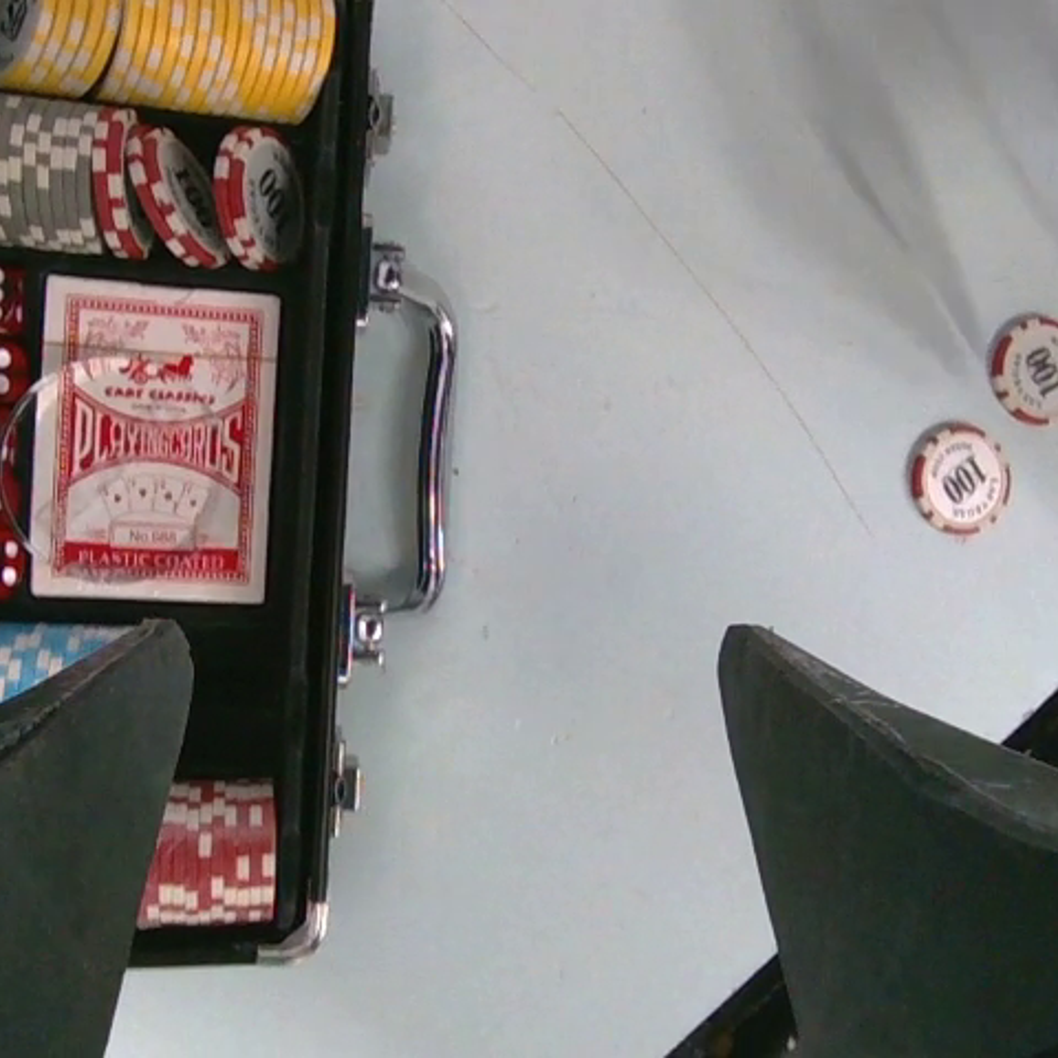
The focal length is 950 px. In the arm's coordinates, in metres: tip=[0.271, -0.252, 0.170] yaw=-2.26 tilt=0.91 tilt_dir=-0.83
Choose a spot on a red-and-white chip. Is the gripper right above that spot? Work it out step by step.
Red-and-white chip: at (957, 463)
Spot straight below the gripper: (369, 599)
Gap right in the picture ≈ 0.218 m
Gap up in the picture ≈ 0.046 m
Picture right, in the arm's axes = (cos(yaw), sin(yaw)) = (cos(-2.26), sin(-2.26)) = (-0.636, -0.772)
Picture up, in the arm's axes = (-sin(yaw), cos(yaw)) = (0.772, -0.636)
Move = gap right × picture right + gap up × picture up = 0.218 × (-0.636, -0.772) + 0.046 × (0.772, -0.636) = (-0.103, -0.198) m
Target = tip + move = (0.271, -0.252) + (-0.103, -0.198) = (0.168, -0.450) m
Distance to move = √((-0.103)² + (-0.198)²) = 0.223 m
Lined up (within 0.02 m)? 0.223 ≥ 0.02, so no
